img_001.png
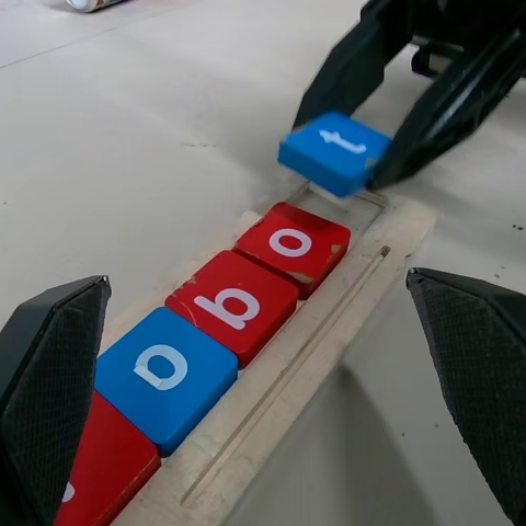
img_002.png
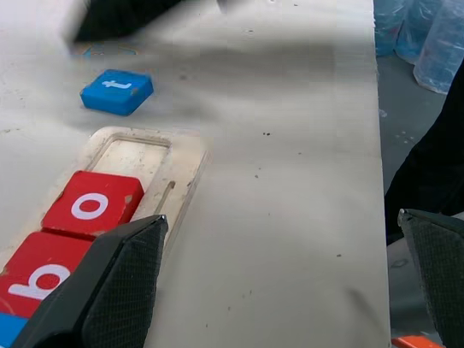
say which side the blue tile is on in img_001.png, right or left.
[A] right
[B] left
B
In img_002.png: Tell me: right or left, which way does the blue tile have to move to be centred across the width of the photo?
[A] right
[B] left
A
